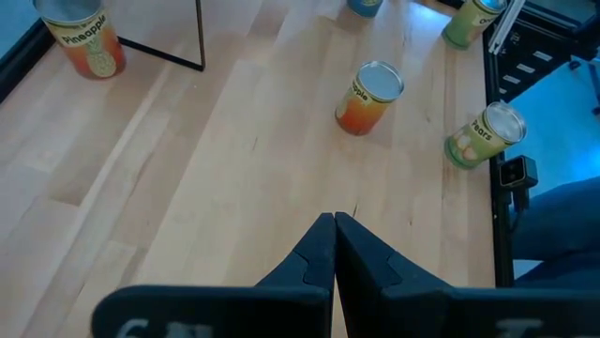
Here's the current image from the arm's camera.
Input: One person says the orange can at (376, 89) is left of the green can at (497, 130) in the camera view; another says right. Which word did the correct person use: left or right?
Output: Left
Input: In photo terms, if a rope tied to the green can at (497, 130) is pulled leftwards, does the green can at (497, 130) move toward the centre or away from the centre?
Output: Toward the centre
